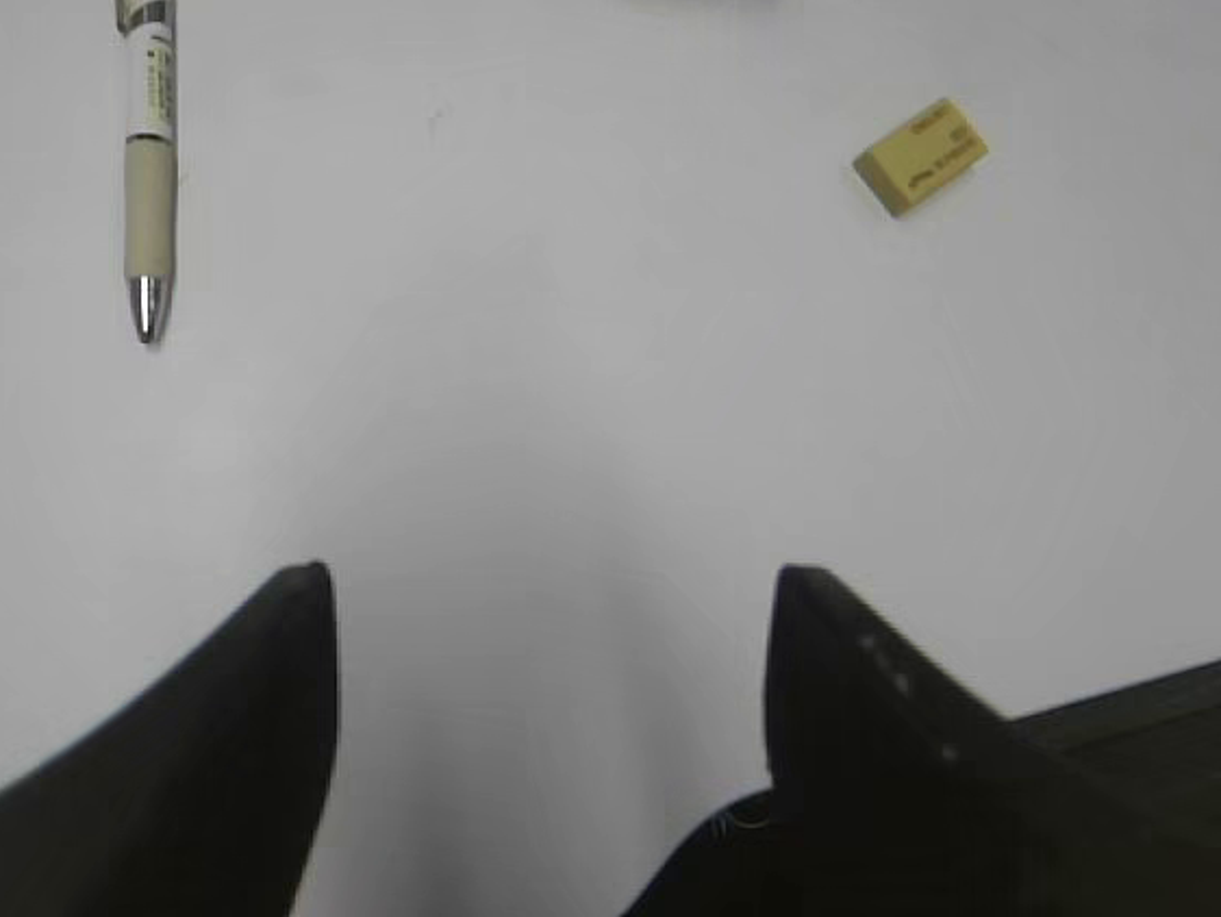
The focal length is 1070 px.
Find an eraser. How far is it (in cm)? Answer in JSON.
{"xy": [917, 157], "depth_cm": 31.3}
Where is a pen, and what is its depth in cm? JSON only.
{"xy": [146, 92], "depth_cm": 28.6}
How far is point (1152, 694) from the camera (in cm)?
29.7
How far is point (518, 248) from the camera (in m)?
0.30
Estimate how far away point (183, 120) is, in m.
0.29
